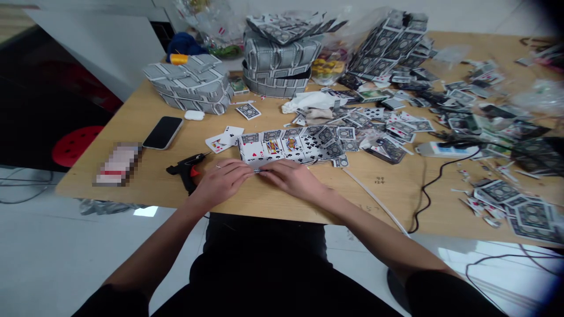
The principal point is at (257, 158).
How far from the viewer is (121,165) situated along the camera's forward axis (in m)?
0.40

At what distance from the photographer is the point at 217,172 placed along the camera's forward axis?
0.891 ft

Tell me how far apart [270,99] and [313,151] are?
0.981 feet

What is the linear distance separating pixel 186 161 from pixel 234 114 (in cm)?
25.4

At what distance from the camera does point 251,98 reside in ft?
1.67

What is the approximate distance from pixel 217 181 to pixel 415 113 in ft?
2.44

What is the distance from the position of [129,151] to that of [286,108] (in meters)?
0.51

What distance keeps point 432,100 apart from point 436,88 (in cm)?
8.5

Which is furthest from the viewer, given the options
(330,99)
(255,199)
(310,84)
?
(310,84)

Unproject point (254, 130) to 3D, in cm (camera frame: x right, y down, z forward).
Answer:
(-0.9, -11.9, 44.4)

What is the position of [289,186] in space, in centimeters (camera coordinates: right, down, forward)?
(6.2, 7.5, 26.9)

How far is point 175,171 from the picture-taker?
1.167 feet

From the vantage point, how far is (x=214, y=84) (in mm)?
380

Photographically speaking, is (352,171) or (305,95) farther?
(305,95)

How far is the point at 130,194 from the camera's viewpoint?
35.9 centimetres

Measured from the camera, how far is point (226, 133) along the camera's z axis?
1.404 ft

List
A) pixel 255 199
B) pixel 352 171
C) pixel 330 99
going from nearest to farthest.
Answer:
pixel 255 199, pixel 352 171, pixel 330 99

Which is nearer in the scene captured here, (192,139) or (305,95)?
(192,139)

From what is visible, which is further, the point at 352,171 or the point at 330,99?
the point at 330,99

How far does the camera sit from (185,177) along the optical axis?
1.126 ft

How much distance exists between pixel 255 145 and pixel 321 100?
0.982 feet

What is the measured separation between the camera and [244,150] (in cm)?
40.9

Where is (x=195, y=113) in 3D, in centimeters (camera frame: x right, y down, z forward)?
(-20.1, -19.1, 44.9)
